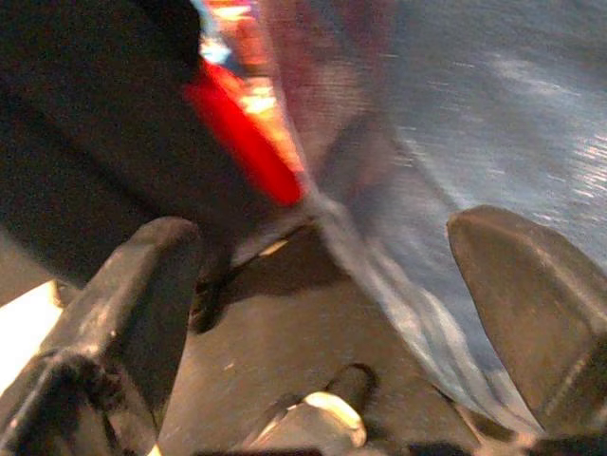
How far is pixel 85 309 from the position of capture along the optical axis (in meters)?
0.062

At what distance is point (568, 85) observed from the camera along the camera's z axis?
0.378 ft

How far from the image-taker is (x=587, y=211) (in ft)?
0.431

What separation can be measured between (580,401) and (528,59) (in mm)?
103

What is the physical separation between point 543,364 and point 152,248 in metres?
0.077

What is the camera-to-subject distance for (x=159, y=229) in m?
0.084

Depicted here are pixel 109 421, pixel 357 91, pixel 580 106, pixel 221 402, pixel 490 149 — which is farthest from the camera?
pixel 221 402

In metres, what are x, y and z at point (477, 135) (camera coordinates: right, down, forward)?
(0.070, -0.036, 0.155)

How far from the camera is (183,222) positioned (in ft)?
0.305

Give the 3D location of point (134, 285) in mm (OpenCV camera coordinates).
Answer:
(-28, 10, 64)

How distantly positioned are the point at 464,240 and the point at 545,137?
6.4 cm

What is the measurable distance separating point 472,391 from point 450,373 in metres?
0.024

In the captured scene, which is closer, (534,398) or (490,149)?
(534,398)

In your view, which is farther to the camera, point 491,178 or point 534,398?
point 491,178

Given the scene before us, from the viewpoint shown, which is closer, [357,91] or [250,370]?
[357,91]

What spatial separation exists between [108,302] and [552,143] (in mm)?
140

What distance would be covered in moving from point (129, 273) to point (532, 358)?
0.253 feet

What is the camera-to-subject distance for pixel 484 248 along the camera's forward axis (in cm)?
8.8

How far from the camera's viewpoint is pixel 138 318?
6.2 cm

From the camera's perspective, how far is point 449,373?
1.061 feet

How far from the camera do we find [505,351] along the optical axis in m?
0.083

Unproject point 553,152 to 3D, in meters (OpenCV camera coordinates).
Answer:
(0.086, -0.024, 0.131)

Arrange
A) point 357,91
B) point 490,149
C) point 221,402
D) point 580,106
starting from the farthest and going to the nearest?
point 221,402 → point 357,91 → point 490,149 → point 580,106
